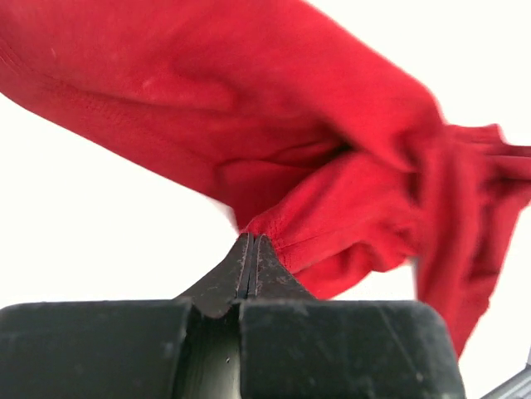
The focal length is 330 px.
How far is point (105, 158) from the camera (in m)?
0.204
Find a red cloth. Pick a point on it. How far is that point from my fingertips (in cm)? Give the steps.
Where the fingertips would meet: pixel (255, 239), depth ≈ 14.9 cm
Red cloth: pixel (251, 103), depth ≈ 21.1 cm
Forward = object depth − fingertip depth = 21.1 − 14.9 = 6.2 cm
Right of the fingertips ≈ -0.5 cm
Down from the fingertips ≈ -8.2 cm
Total distance = √(forward² + right² + down²) = √(6.2² + (-0.5)² + (-8.2)²) = 10.3 cm
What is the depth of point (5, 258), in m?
0.193
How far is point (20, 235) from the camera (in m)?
0.193
